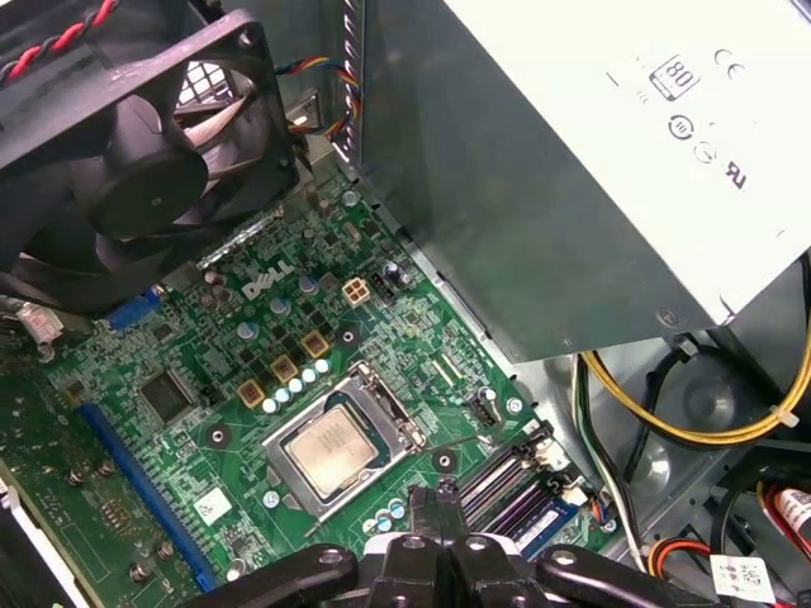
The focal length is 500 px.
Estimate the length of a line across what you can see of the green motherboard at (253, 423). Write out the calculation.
Physical span: about 18.0 cm
Opposite edges: (57, 546), (447, 303)
Span in pixels = sqrt((447 - 57)^2 + (546 - 303)^2) = 460 px
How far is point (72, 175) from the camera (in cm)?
13.2
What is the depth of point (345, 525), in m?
0.229
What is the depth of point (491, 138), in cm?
14.1
